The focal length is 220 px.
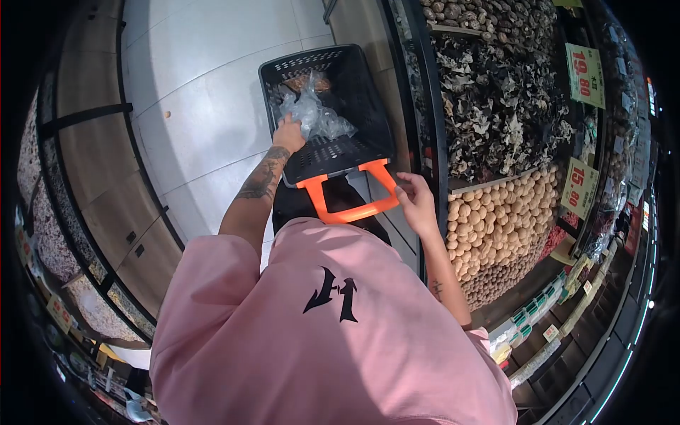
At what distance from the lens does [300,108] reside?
70.9cm

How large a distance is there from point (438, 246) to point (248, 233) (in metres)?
0.335

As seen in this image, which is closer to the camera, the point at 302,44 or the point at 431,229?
the point at 431,229

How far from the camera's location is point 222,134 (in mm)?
1110

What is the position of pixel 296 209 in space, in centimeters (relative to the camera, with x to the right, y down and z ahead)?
(-13.6, 0.3, 58.6)

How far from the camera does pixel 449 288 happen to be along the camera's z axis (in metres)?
0.370

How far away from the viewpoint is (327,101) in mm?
999

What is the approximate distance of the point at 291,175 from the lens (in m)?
0.736

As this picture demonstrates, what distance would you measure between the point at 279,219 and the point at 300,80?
0.756 meters

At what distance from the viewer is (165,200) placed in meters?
1.188

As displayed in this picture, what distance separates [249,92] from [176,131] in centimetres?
56.5

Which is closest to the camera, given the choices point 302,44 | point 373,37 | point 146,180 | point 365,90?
point 373,37

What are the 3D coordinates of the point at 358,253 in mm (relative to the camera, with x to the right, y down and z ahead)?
(20, 71, 338)

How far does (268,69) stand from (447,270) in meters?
0.828

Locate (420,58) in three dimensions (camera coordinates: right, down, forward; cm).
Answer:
(16.4, -32.8, 36.8)

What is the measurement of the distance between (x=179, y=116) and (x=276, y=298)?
4.686 feet

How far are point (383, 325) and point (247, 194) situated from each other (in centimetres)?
29.3

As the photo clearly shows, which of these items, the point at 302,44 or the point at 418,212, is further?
the point at 302,44

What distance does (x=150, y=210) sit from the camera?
39.96 inches

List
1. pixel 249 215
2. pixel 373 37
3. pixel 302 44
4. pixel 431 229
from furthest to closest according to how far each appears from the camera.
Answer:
1. pixel 302 44
2. pixel 373 37
3. pixel 431 229
4. pixel 249 215

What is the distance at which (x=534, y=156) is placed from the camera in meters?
0.446

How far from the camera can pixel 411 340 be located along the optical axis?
18.8 centimetres

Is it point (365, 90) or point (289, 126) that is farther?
point (365, 90)
